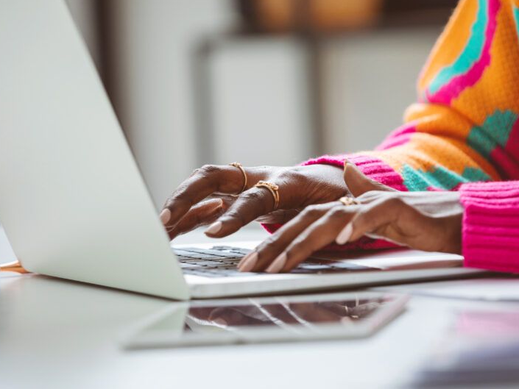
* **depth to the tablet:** 92 cm
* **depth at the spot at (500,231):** 104 cm
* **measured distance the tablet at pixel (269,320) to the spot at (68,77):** 21 cm
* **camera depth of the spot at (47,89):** 97 cm
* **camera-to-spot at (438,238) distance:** 107 cm
